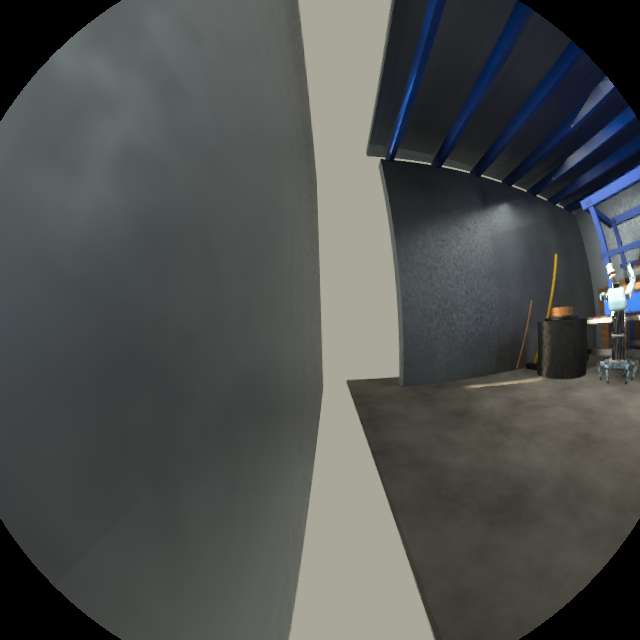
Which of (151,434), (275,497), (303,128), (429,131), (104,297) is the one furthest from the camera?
(429,131)

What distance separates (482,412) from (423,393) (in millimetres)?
1012

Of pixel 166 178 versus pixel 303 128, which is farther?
pixel 303 128

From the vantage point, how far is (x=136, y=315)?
0.106 meters

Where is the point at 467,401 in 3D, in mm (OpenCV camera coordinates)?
(1666, 921, 2074)

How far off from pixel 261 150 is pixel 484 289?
4.063 m

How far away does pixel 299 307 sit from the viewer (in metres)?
0.898

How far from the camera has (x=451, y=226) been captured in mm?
3241

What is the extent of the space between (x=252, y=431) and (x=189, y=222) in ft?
0.918

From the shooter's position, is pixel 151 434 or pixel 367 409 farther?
pixel 367 409

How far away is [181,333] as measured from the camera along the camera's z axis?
15.5 cm

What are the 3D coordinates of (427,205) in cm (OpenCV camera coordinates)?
(186.1, -198.3, 328.1)

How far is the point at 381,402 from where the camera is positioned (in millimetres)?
2495

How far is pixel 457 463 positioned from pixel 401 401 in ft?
4.744

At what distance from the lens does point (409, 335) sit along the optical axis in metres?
3.167

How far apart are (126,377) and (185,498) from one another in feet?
0.362

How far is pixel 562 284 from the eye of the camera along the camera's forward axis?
120.25 inches

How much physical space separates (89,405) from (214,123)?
0.275m

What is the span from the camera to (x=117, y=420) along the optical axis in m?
0.079

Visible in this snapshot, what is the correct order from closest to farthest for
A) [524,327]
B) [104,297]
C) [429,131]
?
1. [104,297]
2. [429,131]
3. [524,327]

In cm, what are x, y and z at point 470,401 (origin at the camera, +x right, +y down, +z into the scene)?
(169.6, 91.8, 205.3)

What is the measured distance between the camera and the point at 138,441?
0.091 metres
